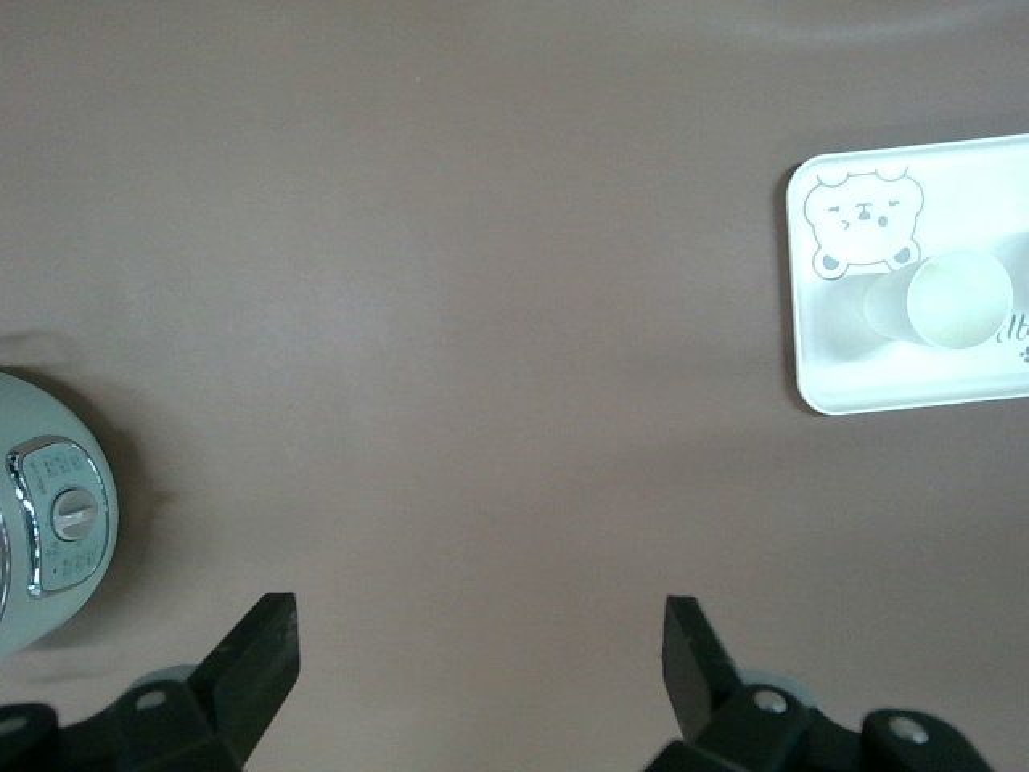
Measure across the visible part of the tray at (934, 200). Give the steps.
Physical span ≈ 22.2 cm
Opposite edges: (905, 149), (921, 406)
Span in pixels = √((921 − 905)² + (406 − 149)²) = 257 px
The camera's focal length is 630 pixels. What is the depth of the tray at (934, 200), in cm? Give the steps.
Depth = focal length × physical span / span in pixels = 630 × 22.2 / 257 = 54.4 cm
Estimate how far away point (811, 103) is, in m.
0.53
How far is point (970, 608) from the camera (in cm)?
56.5
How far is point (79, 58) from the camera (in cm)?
53.2
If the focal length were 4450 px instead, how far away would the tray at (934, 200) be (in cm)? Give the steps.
Depth = focal length × physical span / span in pixels = 4450 × 22.2 / 257 = 384.4 cm
